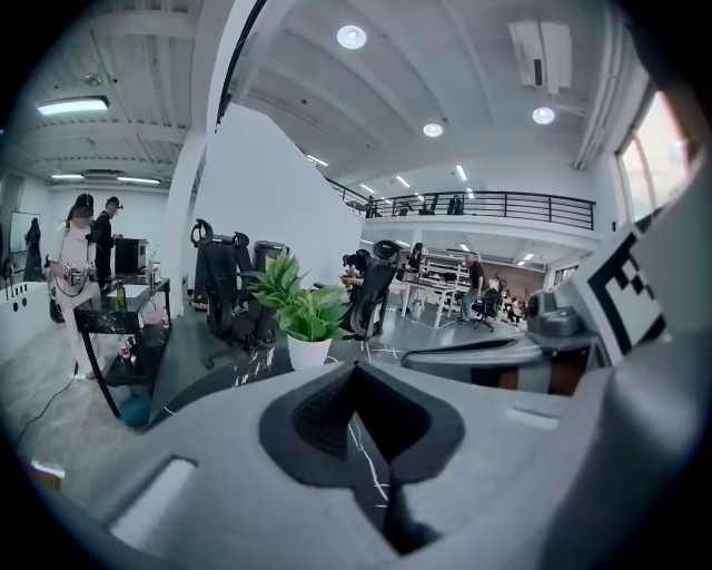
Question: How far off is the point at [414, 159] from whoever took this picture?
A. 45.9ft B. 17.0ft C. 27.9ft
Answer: B

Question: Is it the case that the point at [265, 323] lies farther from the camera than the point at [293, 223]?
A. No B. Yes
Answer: A

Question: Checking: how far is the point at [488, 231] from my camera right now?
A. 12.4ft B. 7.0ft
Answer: A

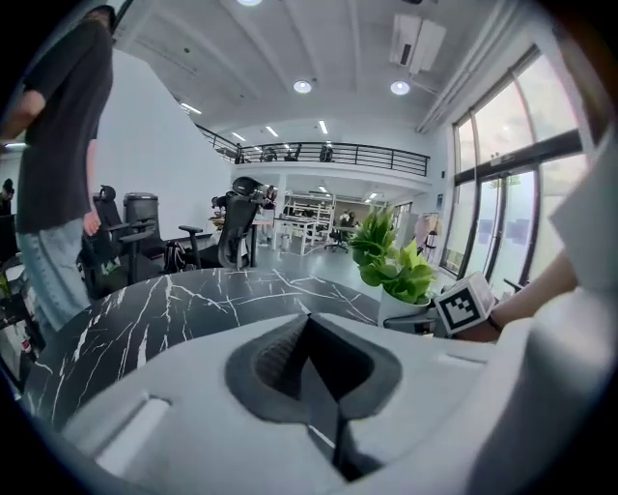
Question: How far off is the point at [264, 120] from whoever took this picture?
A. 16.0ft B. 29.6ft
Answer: A

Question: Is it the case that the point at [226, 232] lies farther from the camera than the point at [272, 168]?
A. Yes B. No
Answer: B

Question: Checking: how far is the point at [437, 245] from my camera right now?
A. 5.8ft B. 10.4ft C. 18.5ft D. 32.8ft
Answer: B

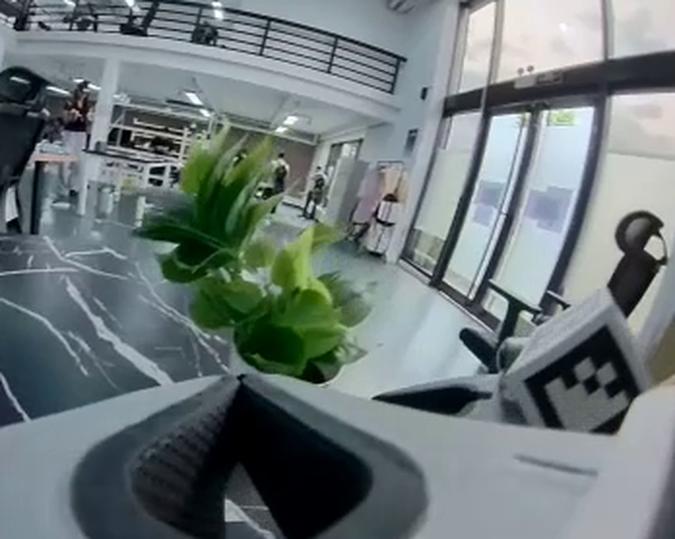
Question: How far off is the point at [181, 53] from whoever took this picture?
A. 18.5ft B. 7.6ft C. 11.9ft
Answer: C

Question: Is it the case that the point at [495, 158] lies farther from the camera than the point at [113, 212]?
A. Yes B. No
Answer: A

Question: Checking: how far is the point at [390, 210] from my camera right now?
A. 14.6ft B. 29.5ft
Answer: A

